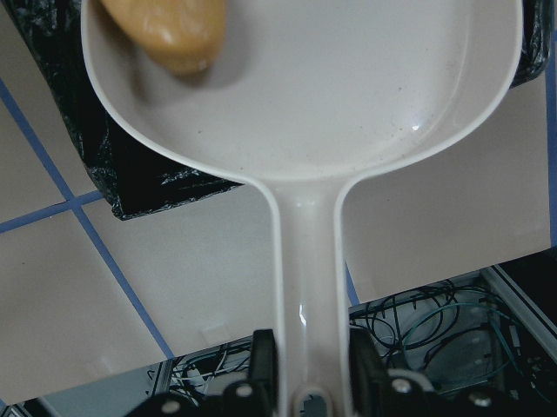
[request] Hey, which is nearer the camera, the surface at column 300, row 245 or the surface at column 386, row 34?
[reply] surface at column 300, row 245
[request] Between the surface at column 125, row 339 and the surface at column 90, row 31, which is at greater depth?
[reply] surface at column 125, row 339
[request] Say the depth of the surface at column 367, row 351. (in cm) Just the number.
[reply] 13.6
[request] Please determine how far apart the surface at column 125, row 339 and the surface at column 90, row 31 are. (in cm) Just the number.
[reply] 41.0
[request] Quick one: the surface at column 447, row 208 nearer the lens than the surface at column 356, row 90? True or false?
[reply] False.
